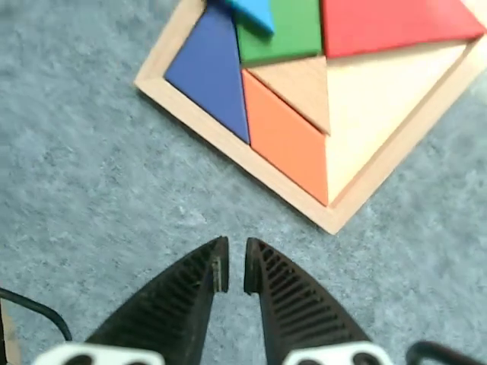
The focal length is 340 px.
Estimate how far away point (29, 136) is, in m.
0.17
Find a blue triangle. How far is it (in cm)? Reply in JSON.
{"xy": [203, 71], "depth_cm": 15.2}
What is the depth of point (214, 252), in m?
0.10
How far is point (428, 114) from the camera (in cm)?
15.9
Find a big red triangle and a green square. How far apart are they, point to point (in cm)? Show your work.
Big red triangle: pixel (359, 26), depth ≈ 14.5 cm
Green square: pixel (297, 37), depth ≈ 14.6 cm
Gap across the image ≈ 2.7 cm
Depth gap = 14.6 − 14.5 = 0.1 cm
Distance = √(gap across the image² + depth gap²) = √(2.7² + 0.1²) = 2.7 cm
